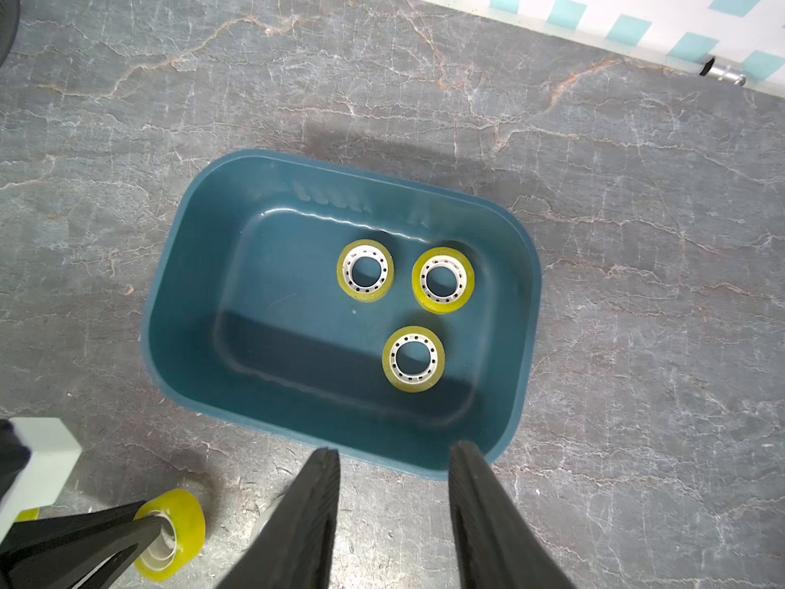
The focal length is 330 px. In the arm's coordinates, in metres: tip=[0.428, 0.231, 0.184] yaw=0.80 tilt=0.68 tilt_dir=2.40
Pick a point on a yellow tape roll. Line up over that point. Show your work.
Yellow tape roll: pixel (412, 383)
Going straight down, the gripper lands at: (401, 405)
Offset right in the image ~ 0.008 m
Offset up in the image ~ 0.016 m
Image right, in the arm's axes = (cos(yaw), sin(yaw)) = (cos(0.80), sin(0.80)) = (0.697, 0.717)
Image up, in the arm's axes = (-sin(yaw), cos(yaw)) = (-0.717, 0.697)
Move = offset right * image right + offset up * image up = 0.008 * (0.697, 0.717) + 0.016 * (-0.717, 0.697) = (-0.006, 0.017) m
New position = tip + move = (0.428, 0.231) + (-0.006, 0.017) = (0.422, 0.248) m
Length of the move = sqrt((-0.006)**2 + 0.017**2) = 0.018 m
Already lined up (within 0.02 m)? 0.018 < 0.02, so yes
